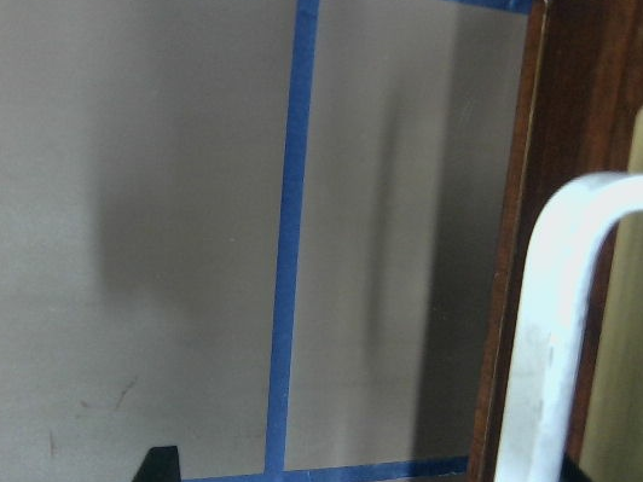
[request] the white handle seen at column 554, row 349 less than 100 mm from the end effector fingertips
[reply] Yes
